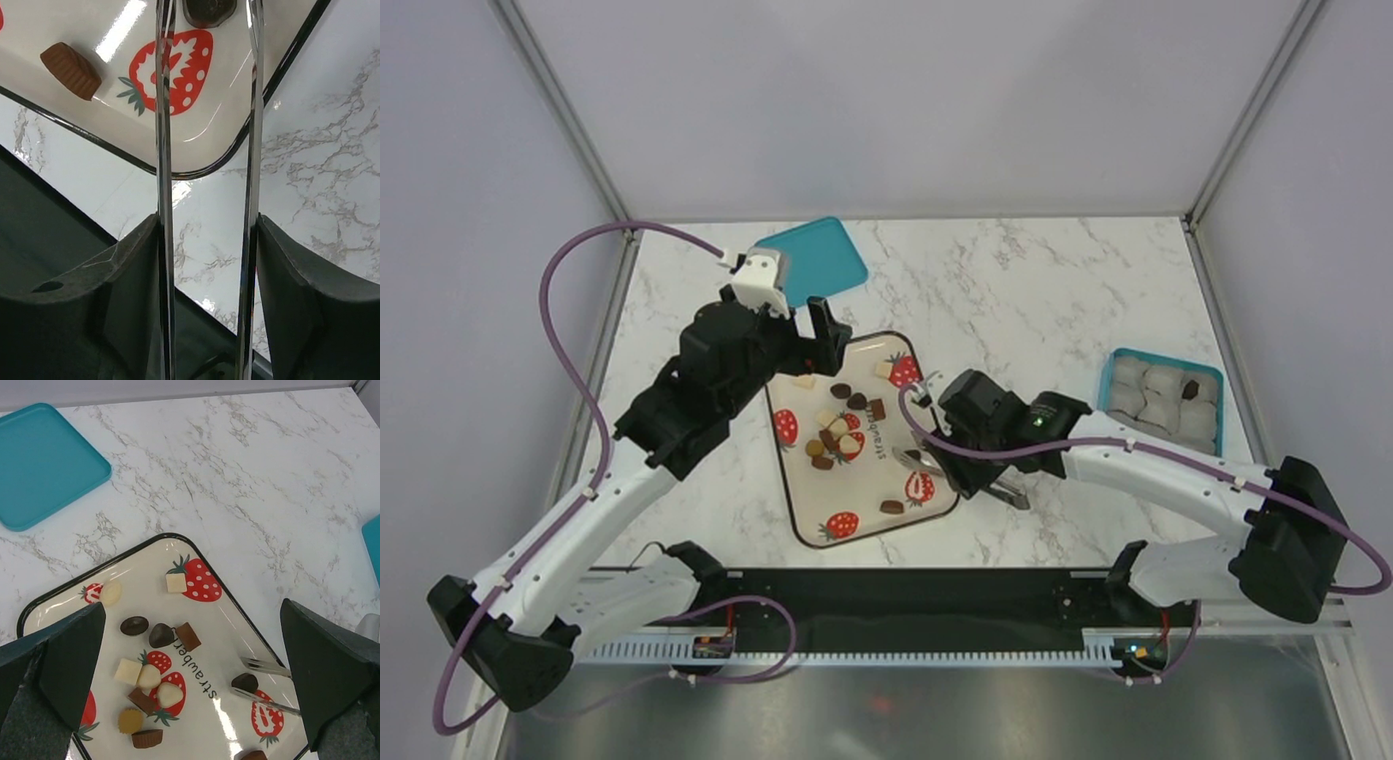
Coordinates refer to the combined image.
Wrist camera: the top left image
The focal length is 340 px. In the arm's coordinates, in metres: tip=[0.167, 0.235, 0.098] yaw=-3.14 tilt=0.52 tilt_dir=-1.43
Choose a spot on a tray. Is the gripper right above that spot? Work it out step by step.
Tray: pixel (197, 133)
Where the gripper would land: (216, 169)
Error right in the image: about -0.013 m
Error up in the image: about 0.020 m
Image right, in the arm's axes = (cos(yaw), sin(yaw)) = (cos(-3.14), sin(-3.14)) = (-1.000, -0.002)
Image up, in the arm's axes = (-sin(yaw), cos(yaw)) = (0.002, -1.000)
Move = error right * image right + error up * image up = -0.013 * (-1.000, -0.002) + 0.020 * (0.002, -1.000) = (0.013, -0.020) m
Target = tip + move = (0.167, 0.235) + (0.013, -0.020) = (0.180, 0.215) m
Distance to move = sqrt(0.013^2 + (-0.020)^2) = 0.024 m
Lined up (within 0.02 m)? 0.024 >= 0.02, so no
